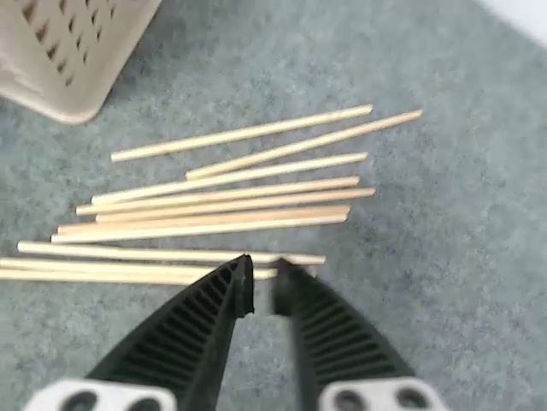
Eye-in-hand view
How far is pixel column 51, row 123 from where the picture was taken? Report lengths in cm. 25.6
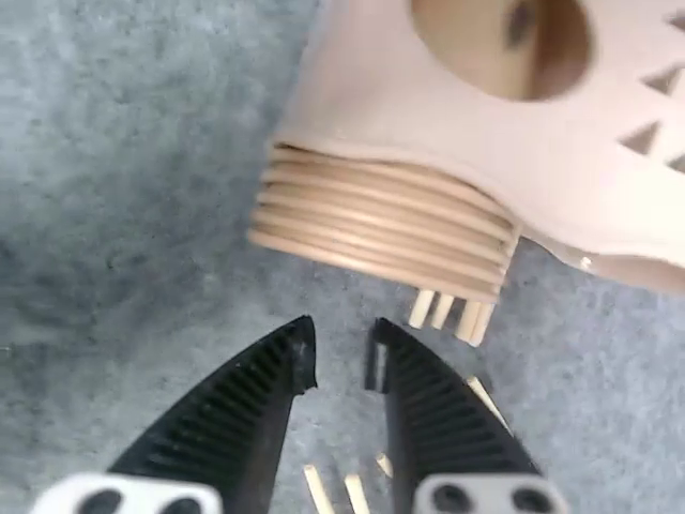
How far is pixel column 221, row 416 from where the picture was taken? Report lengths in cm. 9.4
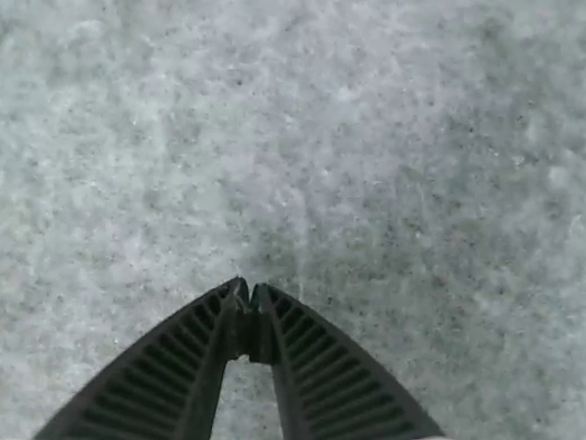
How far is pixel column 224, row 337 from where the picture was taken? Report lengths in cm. 11.3
